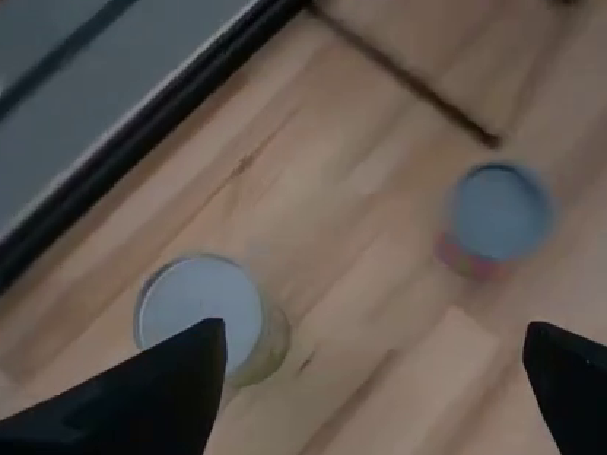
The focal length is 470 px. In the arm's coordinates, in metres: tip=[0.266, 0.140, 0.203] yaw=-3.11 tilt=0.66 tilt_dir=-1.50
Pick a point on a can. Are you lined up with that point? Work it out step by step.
Can: pixel (501, 218)
Going straight down, the gripper lands at: (370, 394)
Gap right in the picture: about 0.082 m
Gap up in the picture: about 0.103 m
Picture right, in the arm's axes = (cos(yaw), sin(yaw)) = (cos(-3.11), sin(-3.11)) = (-1.000, -0.032)
Picture up, in the arm's axes = (-sin(yaw), cos(yaw)) = (0.032, -1.000)
Move = gap right * picture right + gap up * picture up = 0.082 * (-1.000, -0.032) + 0.103 * (0.032, -1.000) = (-0.079, -0.106) m
Target = tip + move = (0.266, 0.140) + (-0.079, -0.106) = (0.187, 0.034) m
Length of the move = sqrt((-0.079)^2 + (-0.106)^2) = 0.132 m
Lined up (within 0.02 m)? 0.132 >= 0.02, so no
